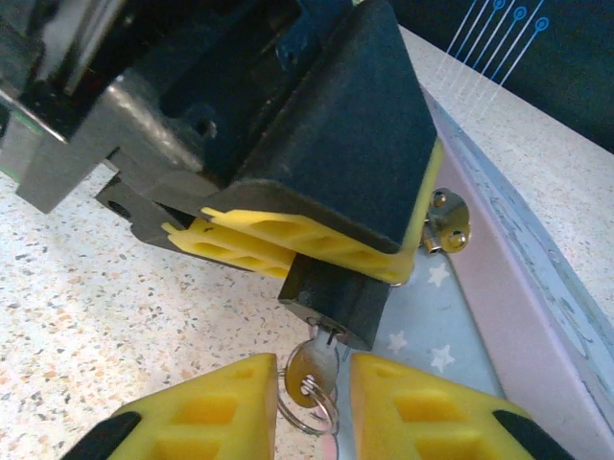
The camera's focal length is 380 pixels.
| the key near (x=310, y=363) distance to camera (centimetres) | 10 |
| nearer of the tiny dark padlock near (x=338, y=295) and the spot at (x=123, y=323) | tiny dark padlock near (x=338, y=295) |
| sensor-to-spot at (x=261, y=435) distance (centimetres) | 7 |
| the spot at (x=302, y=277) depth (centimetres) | 9 |
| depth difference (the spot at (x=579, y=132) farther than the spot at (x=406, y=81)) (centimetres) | 48 |
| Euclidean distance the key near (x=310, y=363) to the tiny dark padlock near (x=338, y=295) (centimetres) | 2 |
